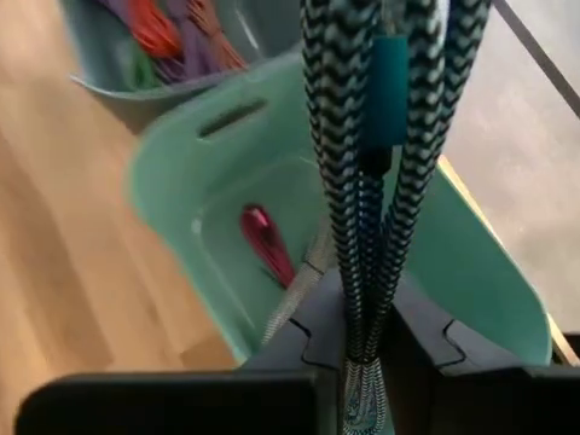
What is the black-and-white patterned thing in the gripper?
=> It looks like a bundled braided cord or cable.
Estimate the distance between the camera and the point at 471,131. I need it in m.
=> 1.46m
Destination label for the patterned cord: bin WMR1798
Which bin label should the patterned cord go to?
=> Bin WMR1798
which of the point at 537,92 and the teal bin at 294,230 does the camera see from farther away
=> the point at 537,92
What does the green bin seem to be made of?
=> Plastic
camera-to-point at 540,206 minus camera-to-point at 183,160 (m)?
=> 1.08m
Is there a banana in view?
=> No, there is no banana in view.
Is it the point at 453,284 or the point at 526,235 that's farther from the camera?
=> the point at 526,235
